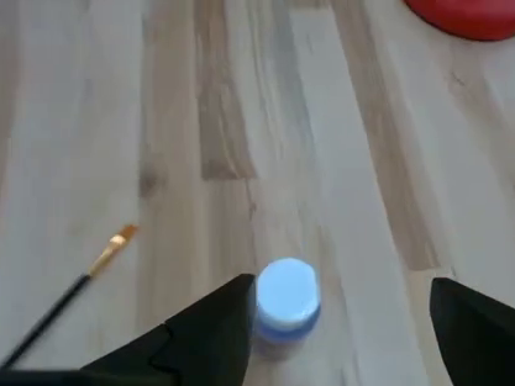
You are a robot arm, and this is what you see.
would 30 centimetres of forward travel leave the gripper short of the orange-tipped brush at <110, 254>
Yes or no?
No
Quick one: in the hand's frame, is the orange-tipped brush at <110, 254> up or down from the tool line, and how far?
5.3 centimetres down
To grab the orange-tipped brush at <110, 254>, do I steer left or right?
Left
